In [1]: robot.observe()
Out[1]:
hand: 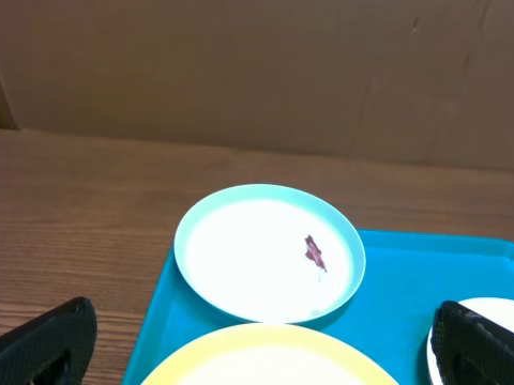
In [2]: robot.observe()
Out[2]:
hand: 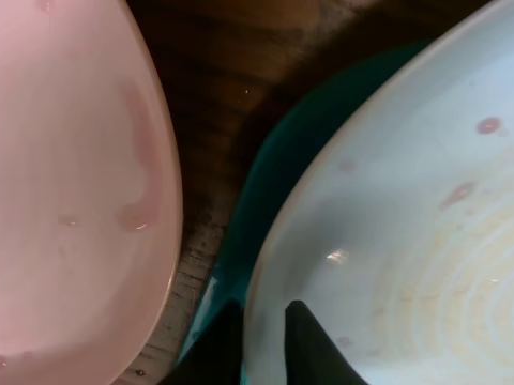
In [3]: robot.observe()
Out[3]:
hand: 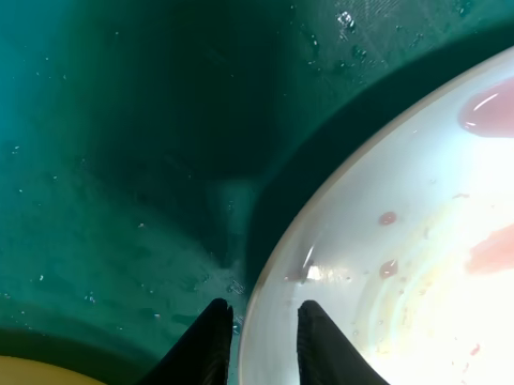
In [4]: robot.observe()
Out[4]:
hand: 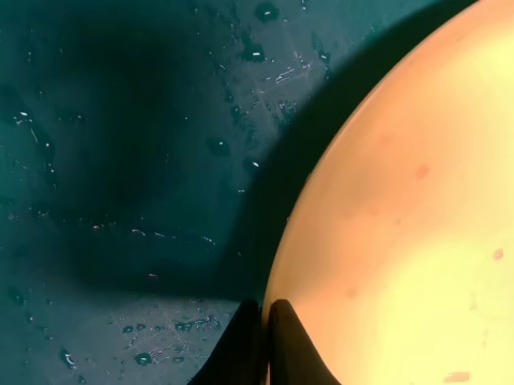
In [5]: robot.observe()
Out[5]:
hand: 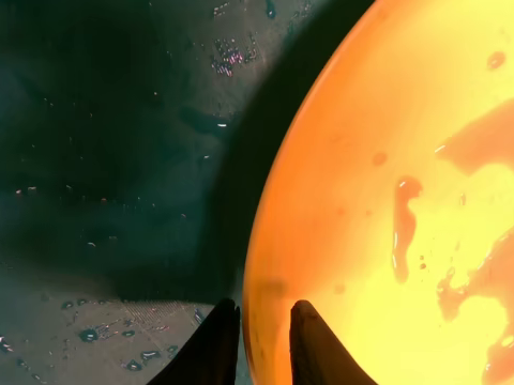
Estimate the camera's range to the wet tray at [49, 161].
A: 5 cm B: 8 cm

B

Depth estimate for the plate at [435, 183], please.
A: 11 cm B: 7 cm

A

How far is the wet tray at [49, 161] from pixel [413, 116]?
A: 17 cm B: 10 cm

B

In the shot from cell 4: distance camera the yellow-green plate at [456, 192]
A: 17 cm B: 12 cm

B

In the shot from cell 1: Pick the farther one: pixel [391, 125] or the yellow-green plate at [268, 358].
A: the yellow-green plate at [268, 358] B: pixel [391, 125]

B

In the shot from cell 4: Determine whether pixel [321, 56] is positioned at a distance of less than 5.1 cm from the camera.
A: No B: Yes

A

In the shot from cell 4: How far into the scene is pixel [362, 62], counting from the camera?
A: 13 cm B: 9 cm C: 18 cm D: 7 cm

B

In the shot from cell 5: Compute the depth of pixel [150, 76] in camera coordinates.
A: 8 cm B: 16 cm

A

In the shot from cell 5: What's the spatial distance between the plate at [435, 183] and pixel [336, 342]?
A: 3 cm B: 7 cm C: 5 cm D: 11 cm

B

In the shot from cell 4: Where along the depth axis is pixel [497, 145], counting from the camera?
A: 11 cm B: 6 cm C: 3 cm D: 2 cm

A

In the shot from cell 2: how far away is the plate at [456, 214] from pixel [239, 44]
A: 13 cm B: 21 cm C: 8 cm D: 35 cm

C

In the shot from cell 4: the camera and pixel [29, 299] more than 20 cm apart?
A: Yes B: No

B

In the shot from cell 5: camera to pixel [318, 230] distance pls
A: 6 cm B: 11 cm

B

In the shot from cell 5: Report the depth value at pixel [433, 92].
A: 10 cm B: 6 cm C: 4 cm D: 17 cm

A

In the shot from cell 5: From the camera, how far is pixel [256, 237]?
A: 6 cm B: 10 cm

B

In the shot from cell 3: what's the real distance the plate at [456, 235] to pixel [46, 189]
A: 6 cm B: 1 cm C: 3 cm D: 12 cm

D

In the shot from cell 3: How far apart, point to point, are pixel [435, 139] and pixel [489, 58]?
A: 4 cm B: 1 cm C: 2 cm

C

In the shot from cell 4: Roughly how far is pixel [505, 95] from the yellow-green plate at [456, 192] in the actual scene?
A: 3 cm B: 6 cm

A

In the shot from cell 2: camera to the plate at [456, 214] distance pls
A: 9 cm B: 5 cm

A

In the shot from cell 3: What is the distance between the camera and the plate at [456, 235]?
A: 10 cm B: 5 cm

A

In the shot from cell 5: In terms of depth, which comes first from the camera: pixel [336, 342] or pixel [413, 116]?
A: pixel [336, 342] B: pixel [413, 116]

A

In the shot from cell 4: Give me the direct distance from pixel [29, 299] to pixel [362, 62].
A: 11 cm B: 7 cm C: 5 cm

A

